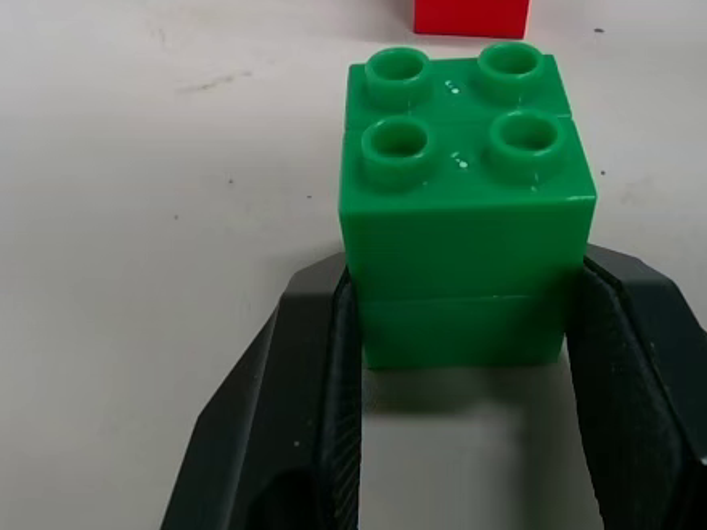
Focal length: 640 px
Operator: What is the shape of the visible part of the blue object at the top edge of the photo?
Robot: It is red, not blue; roughly rectangular.
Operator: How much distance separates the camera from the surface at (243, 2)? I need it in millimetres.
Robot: 192
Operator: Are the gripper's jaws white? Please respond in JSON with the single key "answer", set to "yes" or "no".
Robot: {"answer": "no"}
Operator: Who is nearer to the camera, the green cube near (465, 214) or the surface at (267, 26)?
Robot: green cube near (465, 214)
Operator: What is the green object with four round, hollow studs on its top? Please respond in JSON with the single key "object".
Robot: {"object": "toy building block"}
